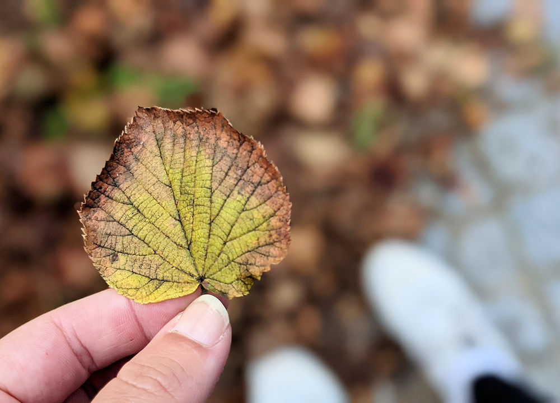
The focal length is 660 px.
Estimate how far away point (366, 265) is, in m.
0.846
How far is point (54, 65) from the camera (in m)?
0.759
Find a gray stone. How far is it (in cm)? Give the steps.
Location: (485, 253)
Opposite edges: (480, 219), (492, 289)
Apparent size = √((492 − 480)² + (289 − 219)²) = 71 px
True size ≈ 9.0 cm
Distance from the camera = focal length × true size / apparent size = 660 × 9.0 / 71 = 83.7 cm
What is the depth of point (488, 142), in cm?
87.1
